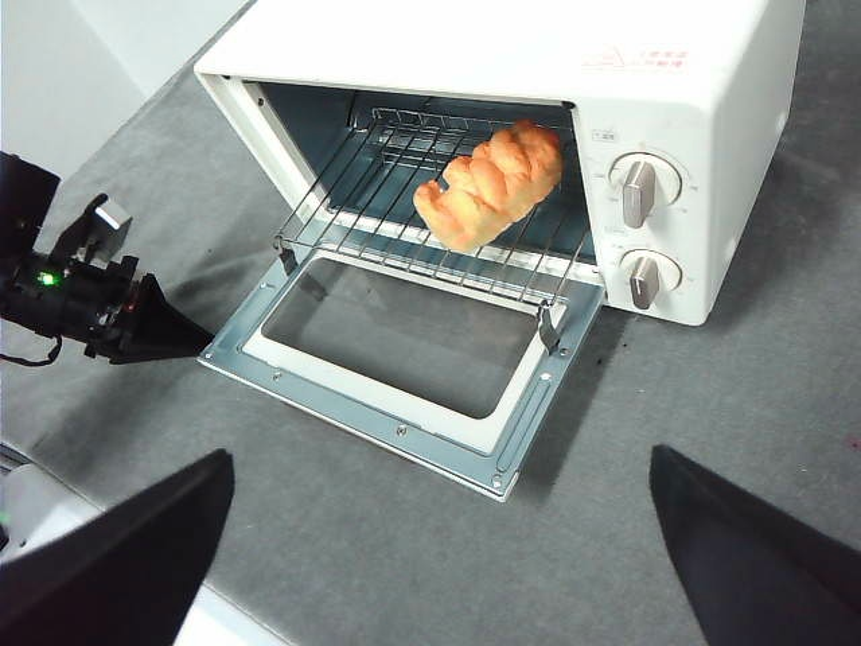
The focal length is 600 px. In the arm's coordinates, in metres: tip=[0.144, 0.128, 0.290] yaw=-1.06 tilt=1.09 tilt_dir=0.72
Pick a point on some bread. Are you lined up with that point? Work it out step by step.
Bread: at (486, 183)
Spot straight below the gripper: below the picture
Gap right in the picture ≈ -0.023 m
Gap up in the picture ≈ 0.266 m
Picture right, in the arm's axes = (cos(yaw), sin(yaw)) = (cos(-1.06), sin(-1.06)) = (0.489, -0.872)
Picture up, in the arm's axes = (-sin(yaw), cos(yaw)) = (0.872, 0.489)
Move = gap right * picture right + gap up * picture up = -0.023 * (0.489, -0.872) + 0.266 * (0.872, 0.489) = (0.221, 0.150) m
New position = tip + move = (0.144, 0.128) + (0.221, 0.150) = (0.365, 0.278) m
Distance to move = sqrt(0.221^2 + 0.150^2) = 0.267 m
Lined up (within 0.02 m)? 0.267 >= 0.02, so no
